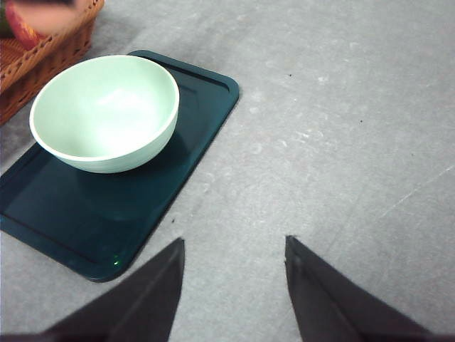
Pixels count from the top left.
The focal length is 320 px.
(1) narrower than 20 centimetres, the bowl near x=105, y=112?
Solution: Yes.
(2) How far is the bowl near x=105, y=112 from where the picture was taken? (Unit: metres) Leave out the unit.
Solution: 0.349
